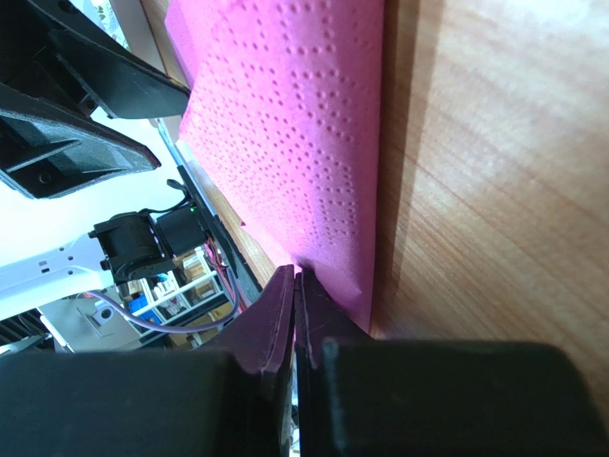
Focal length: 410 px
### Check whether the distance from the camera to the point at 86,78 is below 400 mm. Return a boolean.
true

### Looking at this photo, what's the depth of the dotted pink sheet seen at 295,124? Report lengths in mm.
approx. 74 mm

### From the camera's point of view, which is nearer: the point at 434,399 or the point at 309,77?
the point at 434,399

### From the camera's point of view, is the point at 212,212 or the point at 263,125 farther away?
the point at 212,212

